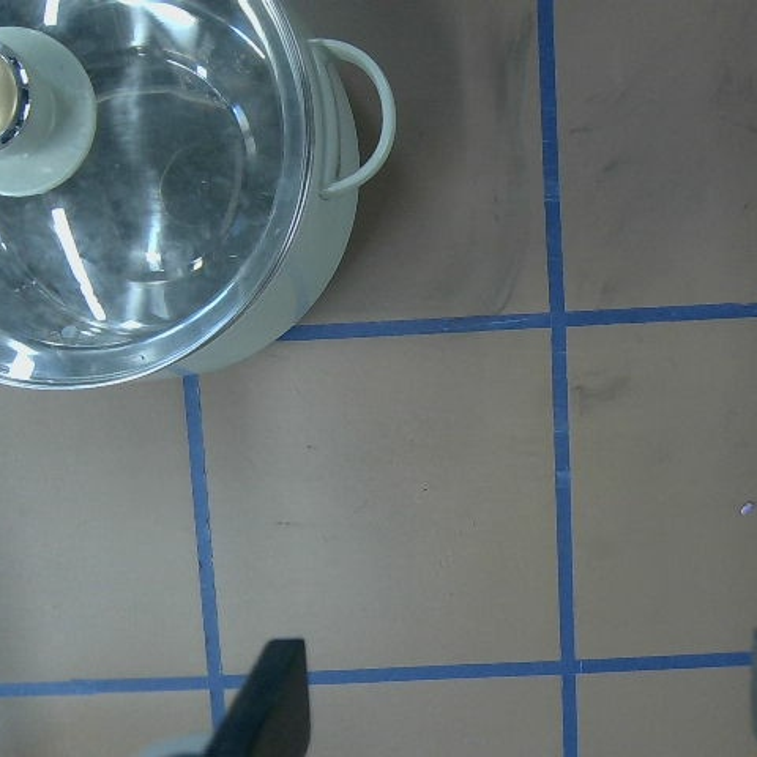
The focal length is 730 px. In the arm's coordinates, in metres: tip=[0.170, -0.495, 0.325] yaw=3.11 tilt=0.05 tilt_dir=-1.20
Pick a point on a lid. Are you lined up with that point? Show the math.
Lid: pixel (137, 190)
Spot straight below the gripper: (499, 440)
Error right in the picture: about -0.176 m
Error up in the picture: about 0.144 m
Picture right, in the arm's axes = (cos(yaw), sin(yaw)) = (cos(3.11), sin(3.11)) = (-1.000, 0.032)
Picture up, in the arm's axes = (-sin(yaw), cos(yaw)) = (-0.032, -1.000)
Move = error right * picture right + error up * picture up = -0.176 * (-1.000, 0.032) + 0.144 * (-0.032, -1.000) = (0.171, -0.150) m
New position = tip + move = (0.170, -0.495) + (0.171, -0.150) = (0.341, -0.645) m
Length of the move = sqrt(0.171^2 + (-0.150)^2) = 0.227 m
Lined up (within 0.02 m)? 0.227 >= 0.02, so no
